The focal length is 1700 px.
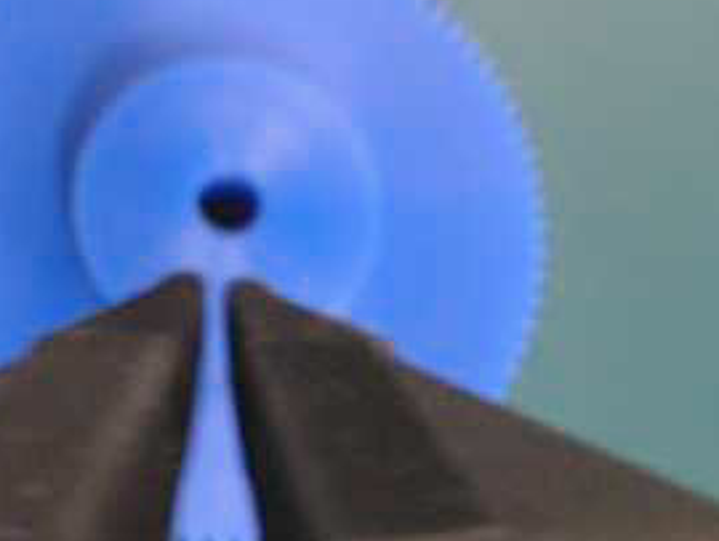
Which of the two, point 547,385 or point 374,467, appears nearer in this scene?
point 374,467

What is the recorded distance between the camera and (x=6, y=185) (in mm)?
291

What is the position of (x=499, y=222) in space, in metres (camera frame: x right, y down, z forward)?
(0.025, -0.009, 0.307)

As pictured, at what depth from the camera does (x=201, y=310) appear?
0.506 feet

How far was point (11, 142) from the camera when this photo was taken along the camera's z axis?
292mm

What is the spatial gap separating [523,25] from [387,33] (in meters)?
0.042

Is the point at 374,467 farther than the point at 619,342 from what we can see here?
No

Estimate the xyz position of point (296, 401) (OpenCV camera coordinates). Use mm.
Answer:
(-4, 9, 121)

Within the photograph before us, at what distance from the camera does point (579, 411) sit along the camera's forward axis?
0.321 meters

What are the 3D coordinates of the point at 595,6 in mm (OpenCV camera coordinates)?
(48, -54, 346)

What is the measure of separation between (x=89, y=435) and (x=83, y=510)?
0.013 meters

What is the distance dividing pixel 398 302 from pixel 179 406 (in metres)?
0.157

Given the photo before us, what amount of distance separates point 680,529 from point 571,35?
0.859 ft

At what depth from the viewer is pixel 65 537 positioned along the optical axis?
9.6 cm

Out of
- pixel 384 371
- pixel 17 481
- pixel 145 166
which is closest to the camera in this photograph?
pixel 17 481

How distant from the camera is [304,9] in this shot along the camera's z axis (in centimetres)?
30.8

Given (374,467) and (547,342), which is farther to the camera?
(547,342)

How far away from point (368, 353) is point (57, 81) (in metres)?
0.176

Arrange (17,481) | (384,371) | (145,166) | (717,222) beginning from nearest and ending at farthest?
(17,481) → (384,371) → (145,166) → (717,222)

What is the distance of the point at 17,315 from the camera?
288 mm

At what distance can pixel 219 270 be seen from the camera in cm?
29.1

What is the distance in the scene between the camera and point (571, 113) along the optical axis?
0.338m
